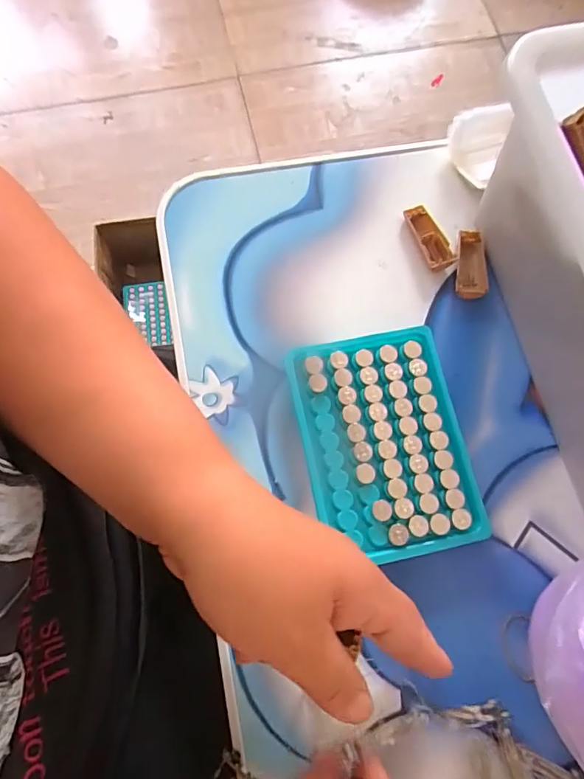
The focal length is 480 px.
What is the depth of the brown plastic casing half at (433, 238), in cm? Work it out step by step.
Opposite edges: (413, 207), (445, 269)
Real size ≈ 4.9 cm
Apparent size = √((445 − 413)² + (269 − 207)²) = 70 px
Depth = focal length × real size / apparent size = 480 × 4.9 / 70 = 33.6 cm
